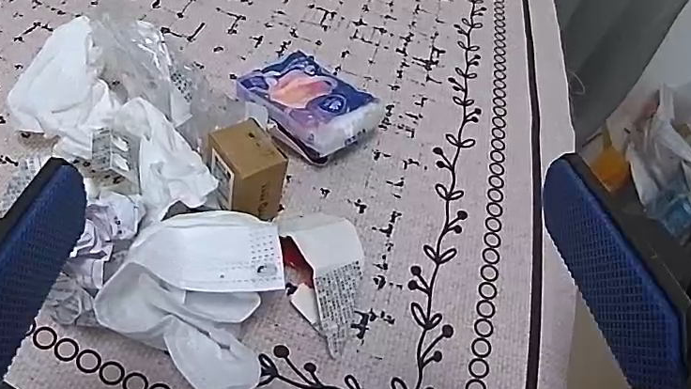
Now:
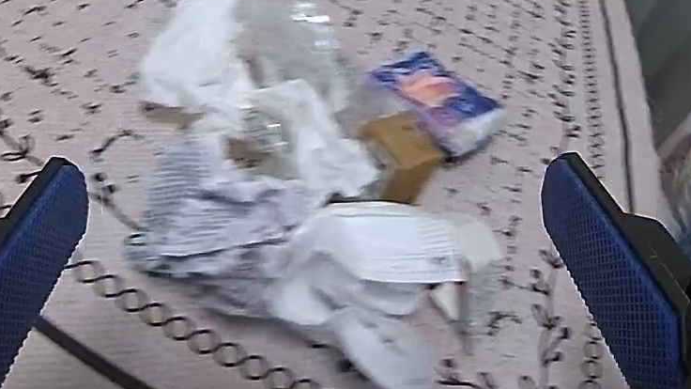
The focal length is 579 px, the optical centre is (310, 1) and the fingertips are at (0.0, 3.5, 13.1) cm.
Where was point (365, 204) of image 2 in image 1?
[203, 214]
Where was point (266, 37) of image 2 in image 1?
[118, 58]
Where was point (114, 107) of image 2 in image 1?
out of view
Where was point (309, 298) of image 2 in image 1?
[145, 308]
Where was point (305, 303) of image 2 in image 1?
[142, 312]
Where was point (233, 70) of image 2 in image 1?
[96, 92]
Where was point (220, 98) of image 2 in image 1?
[75, 121]
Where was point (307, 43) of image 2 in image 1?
[146, 62]
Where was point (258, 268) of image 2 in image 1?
[81, 281]
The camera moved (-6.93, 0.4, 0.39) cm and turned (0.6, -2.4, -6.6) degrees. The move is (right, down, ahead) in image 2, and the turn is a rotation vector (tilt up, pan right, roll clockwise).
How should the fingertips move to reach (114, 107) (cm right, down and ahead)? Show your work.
Same point in image 1: out of view, so can't triangulate
Estimated depth ≈ 28.4 cm
Right of the camera ≈ -10.2 cm
Down from the camera ≈ 5.5 cm
From the fingertips = (right, down, depth) − fingertips = (-10.2, 5.5, 28.4) − (0.0, 3.5, 13.1) = (-10.2, 2.0, 15.3) cm
Would closing now pinch that exact spot? no
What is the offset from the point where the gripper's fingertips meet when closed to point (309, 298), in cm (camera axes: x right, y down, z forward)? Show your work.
Same point in image 1: (145, 308)
Lens distortion: too large to triangulate
Estimated depth ≈ 17.8 cm
Right of the camera ≈ 0.0 cm
Down from the camera ≈ 10.1 cm
From the fingertips = (right, down, depth) − fingertips = (0.0, 10.1, 17.8) − (0.0, 3.5, 13.1) = (0.0, 6.6, 4.7) cm
Would closing now pinch that exact spot? no
